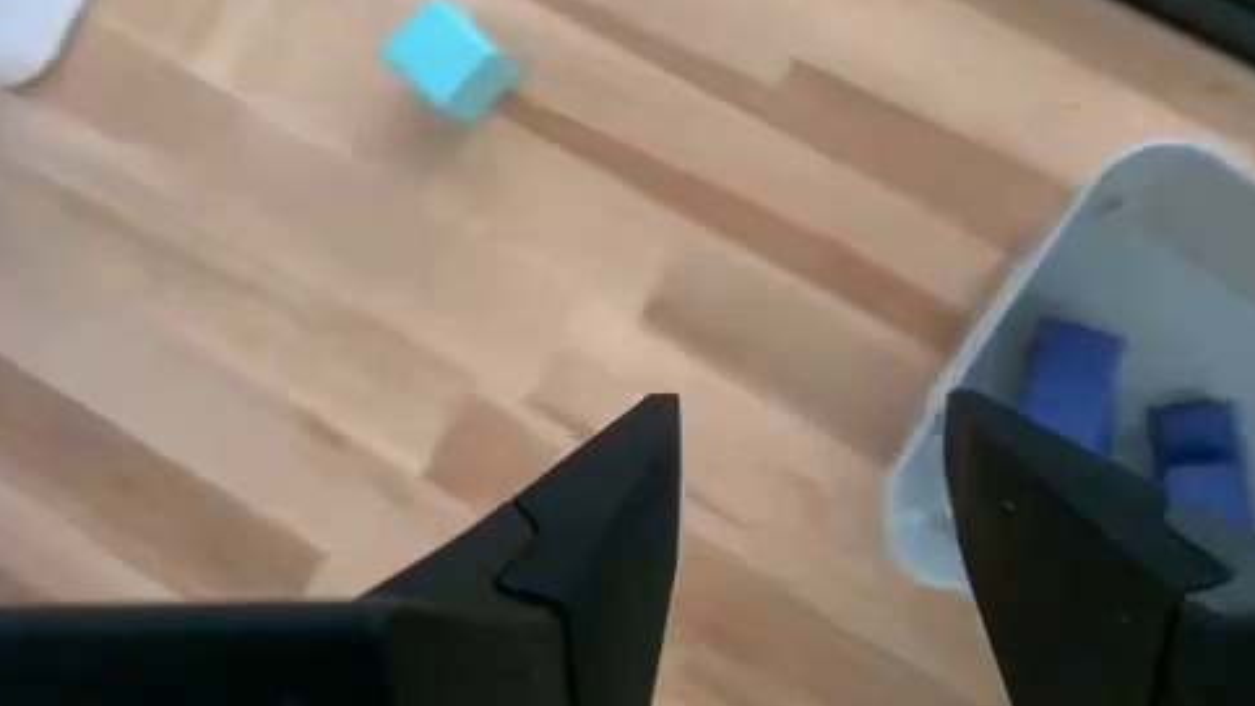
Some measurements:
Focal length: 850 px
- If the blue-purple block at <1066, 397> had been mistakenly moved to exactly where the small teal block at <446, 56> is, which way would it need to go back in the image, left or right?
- Right
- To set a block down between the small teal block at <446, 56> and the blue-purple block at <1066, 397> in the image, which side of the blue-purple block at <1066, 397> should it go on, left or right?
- Left
